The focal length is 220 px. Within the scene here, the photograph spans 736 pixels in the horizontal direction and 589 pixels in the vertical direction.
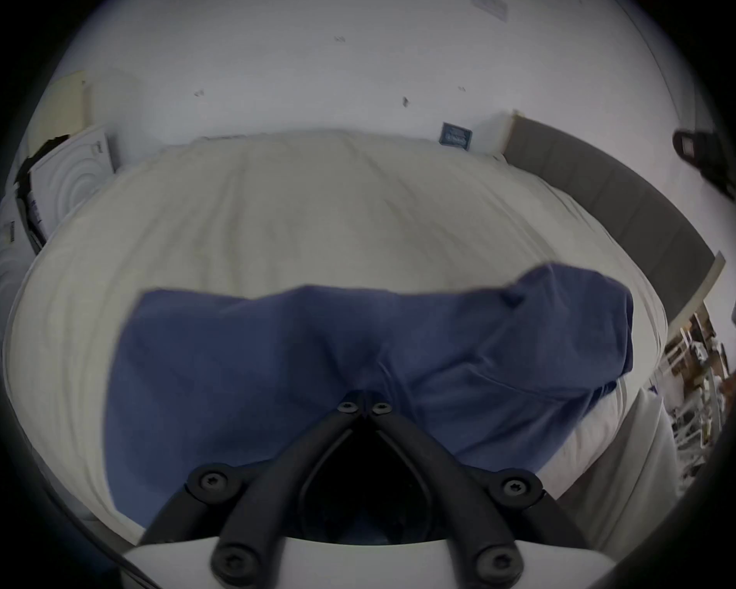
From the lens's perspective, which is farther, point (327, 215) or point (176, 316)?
point (327, 215)

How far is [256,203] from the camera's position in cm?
24.1

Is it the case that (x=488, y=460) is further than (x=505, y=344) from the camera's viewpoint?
No

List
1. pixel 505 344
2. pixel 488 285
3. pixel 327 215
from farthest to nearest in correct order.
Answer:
pixel 327 215, pixel 488 285, pixel 505 344

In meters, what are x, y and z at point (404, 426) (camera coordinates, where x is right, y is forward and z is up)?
(0.014, 0.073, -0.050)

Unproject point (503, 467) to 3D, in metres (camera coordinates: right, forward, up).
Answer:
(0.086, 0.094, -0.110)

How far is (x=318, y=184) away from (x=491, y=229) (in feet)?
0.870

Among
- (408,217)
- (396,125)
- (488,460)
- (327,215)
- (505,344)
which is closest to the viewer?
(488,460)

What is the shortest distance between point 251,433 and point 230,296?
10.2cm

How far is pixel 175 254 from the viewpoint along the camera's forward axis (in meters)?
0.169

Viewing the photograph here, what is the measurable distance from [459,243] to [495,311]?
0.108 metres

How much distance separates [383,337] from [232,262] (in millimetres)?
148

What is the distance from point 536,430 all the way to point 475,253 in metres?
0.199

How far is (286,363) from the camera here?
4.75 inches

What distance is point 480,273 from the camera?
219 millimetres

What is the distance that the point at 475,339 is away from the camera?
0.153 m

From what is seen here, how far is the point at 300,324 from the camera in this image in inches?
5.21

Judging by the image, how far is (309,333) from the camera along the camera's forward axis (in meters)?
0.131

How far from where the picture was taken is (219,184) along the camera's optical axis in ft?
0.899

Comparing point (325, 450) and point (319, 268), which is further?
point (319, 268)

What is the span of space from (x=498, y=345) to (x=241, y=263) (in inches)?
8.84

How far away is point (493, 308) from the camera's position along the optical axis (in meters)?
0.173

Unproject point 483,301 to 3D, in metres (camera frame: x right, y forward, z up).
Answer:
(0.102, 0.177, -0.006)
